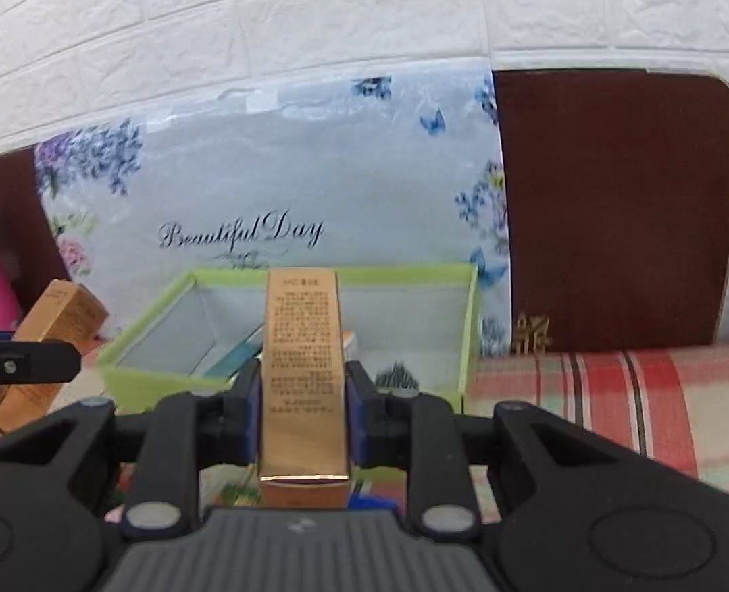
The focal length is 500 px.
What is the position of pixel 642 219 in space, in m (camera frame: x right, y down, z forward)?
(0.229, -0.057, 0.363)

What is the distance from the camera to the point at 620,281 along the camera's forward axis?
0.39 metres

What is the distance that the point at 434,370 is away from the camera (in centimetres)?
44.2

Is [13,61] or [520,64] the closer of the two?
[520,64]

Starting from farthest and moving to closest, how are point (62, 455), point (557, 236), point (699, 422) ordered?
point (557, 236) > point (699, 422) > point (62, 455)

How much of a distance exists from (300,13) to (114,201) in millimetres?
266

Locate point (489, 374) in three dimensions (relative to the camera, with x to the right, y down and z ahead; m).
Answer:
(0.108, 0.069, 0.422)

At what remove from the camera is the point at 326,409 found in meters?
0.12

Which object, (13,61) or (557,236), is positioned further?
(13,61)

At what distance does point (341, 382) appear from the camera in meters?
0.13

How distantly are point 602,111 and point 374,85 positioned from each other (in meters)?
0.18

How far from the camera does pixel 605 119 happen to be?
33.5 cm

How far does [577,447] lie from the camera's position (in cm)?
8.0

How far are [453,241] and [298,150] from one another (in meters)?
0.15

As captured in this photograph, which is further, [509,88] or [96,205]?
[96,205]

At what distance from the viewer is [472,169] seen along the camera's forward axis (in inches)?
14.84

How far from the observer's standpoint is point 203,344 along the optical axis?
0.50 m

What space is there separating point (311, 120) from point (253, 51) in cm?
8.6

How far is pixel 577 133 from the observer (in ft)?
1.13

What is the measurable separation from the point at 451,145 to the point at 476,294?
0.390ft

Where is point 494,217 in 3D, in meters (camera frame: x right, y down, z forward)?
(0.106, -0.061, 0.392)

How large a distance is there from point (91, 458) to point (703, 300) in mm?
469

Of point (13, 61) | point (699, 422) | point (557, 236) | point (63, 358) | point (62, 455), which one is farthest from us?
point (13, 61)
